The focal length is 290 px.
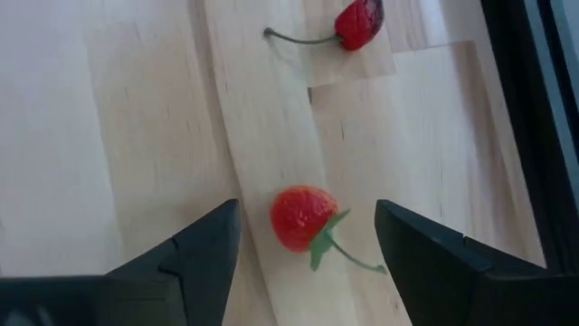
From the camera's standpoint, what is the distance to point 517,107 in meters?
0.140

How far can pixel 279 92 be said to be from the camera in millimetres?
130

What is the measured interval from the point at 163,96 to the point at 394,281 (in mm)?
113

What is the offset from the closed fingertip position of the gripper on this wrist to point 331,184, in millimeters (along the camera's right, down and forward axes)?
(8, -8, 21)

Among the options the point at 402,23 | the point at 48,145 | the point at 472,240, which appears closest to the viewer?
the point at 472,240

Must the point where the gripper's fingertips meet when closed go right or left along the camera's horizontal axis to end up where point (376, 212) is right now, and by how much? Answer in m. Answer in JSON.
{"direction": "right", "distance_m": 0.022}

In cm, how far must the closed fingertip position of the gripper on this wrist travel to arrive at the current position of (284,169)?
2.7

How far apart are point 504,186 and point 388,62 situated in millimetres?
82

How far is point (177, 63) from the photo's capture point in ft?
0.412

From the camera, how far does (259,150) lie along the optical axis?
0.127 m

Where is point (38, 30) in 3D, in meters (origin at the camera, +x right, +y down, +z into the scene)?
(-0.103, -0.054, 0.119)

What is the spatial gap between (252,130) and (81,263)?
0.283 ft

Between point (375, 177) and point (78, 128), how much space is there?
0.128 metres

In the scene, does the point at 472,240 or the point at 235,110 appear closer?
the point at 472,240

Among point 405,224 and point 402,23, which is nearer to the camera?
point 405,224

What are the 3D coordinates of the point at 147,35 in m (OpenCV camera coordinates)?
(-0.061, -0.054, 0.125)

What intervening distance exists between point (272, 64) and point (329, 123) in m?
0.036

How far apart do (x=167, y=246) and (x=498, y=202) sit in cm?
14.7

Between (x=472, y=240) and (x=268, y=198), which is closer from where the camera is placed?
(x=472, y=240)

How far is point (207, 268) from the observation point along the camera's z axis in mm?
70

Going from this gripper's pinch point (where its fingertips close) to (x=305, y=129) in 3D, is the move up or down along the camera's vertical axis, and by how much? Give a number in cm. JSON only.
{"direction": "up", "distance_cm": 3.2}

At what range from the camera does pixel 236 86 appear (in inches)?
5.05

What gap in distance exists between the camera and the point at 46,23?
120 mm

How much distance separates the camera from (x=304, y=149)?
13.0cm

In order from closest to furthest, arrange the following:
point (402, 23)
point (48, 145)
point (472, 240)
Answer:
point (472, 240) → point (48, 145) → point (402, 23)

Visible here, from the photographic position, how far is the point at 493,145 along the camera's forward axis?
5.58 inches

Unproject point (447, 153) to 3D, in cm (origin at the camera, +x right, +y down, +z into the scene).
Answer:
(7.5, -0.4, 13.8)
